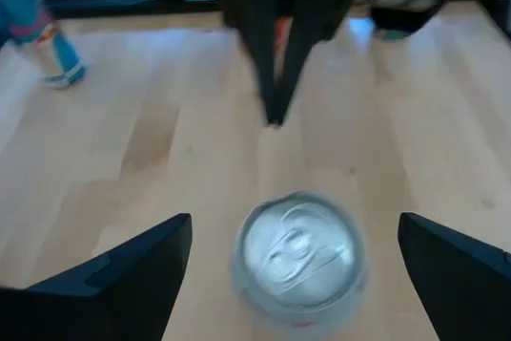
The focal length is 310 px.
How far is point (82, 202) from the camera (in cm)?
29.3
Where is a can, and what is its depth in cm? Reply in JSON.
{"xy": [22, 15], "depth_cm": 31.6}
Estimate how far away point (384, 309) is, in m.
0.228
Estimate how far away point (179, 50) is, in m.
0.425
